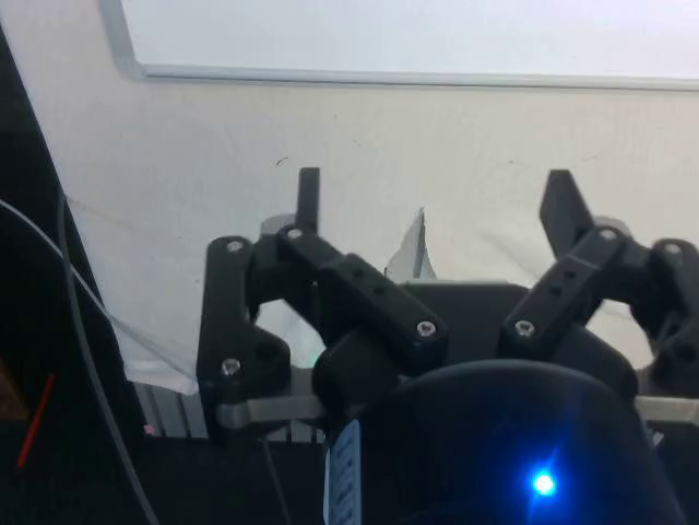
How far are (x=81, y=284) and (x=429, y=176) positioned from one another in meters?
0.45

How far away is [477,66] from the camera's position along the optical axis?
0.56 m

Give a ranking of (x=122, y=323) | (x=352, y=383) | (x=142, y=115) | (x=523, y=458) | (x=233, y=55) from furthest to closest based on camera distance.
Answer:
(x=122, y=323)
(x=142, y=115)
(x=233, y=55)
(x=352, y=383)
(x=523, y=458)

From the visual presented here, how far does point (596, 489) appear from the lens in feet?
0.33

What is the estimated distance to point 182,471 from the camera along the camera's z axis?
1.07 meters

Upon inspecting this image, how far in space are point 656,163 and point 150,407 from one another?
2.517 ft

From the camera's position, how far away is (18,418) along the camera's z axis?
3.611ft

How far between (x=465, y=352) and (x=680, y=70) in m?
0.53

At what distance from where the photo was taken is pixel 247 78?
1.894 feet

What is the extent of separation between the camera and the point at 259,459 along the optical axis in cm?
110.8

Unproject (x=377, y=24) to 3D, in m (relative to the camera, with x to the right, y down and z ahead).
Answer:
(0.021, -0.200, 0.535)

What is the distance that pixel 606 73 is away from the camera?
0.56 metres

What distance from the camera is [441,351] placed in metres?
0.13

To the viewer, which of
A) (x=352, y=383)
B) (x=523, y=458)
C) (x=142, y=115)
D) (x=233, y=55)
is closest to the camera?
(x=523, y=458)

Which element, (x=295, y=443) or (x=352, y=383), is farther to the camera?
(x=295, y=443)

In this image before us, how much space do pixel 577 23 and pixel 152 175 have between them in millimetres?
416

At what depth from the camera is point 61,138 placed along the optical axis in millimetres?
642

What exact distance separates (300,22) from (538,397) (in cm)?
48.4

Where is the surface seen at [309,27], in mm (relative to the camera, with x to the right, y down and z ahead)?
(-34, -199, 539)

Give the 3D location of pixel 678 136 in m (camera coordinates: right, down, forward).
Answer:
(0.295, -0.124, 0.605)

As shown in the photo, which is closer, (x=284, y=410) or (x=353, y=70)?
(x=284, y=410)

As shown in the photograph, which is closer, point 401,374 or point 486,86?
point 401,374

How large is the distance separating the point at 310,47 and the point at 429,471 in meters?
0.50
